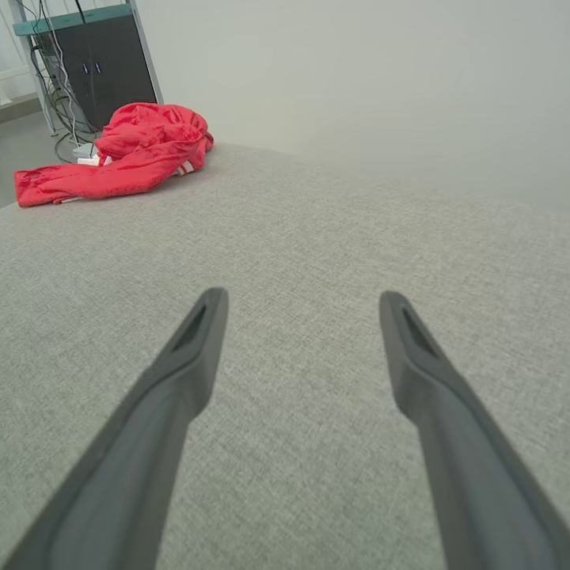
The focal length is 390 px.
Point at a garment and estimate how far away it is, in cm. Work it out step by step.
Location: (119, 161)
Opposite edges: (16, 199), (204, 119)
Size in pixels = √((204 - 16)² + (199 - 119)²) = 204 px
Actual size ≈ 22.4 cm
Depth = focal length · actual size / size in pixels = 390 · 22.4 / 204 = 42.8 cm
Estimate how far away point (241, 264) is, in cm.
26.1
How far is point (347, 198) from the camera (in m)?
0.34
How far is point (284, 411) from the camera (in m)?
0.17
